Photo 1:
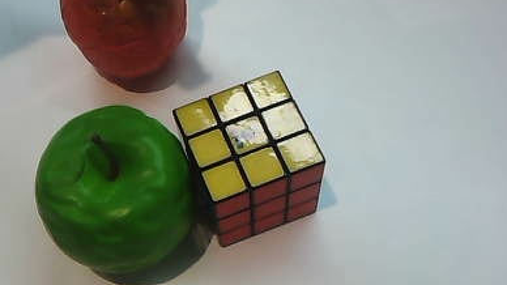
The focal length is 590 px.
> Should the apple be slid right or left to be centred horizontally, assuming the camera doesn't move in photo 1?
Right.
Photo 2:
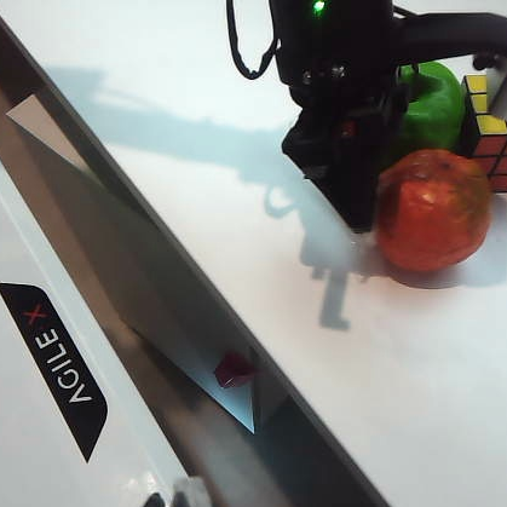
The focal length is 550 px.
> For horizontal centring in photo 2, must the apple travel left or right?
Left.
